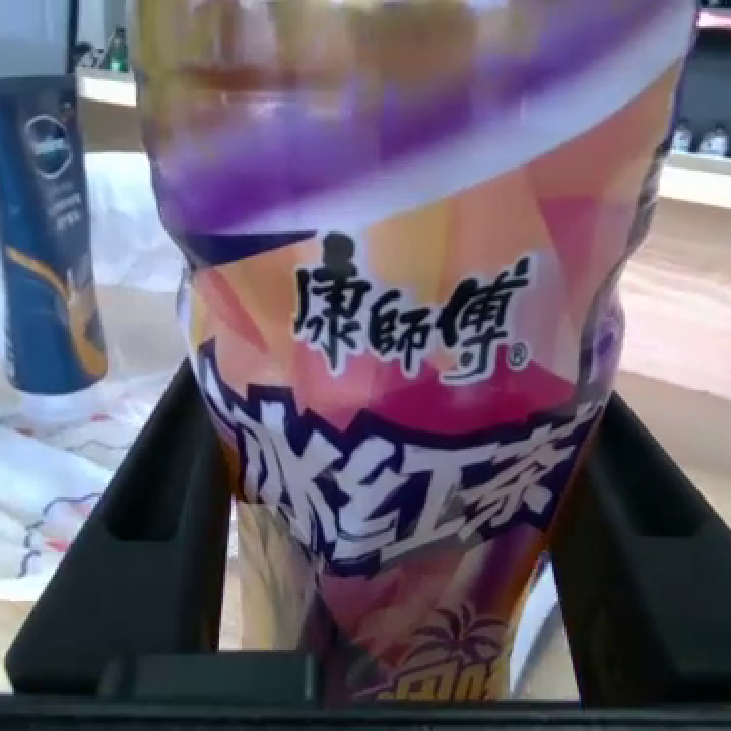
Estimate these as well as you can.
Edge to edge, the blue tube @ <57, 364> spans 5.0 cm.
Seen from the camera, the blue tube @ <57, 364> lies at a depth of 40.8 cm.
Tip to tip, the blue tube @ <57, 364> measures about 18.1 cm.
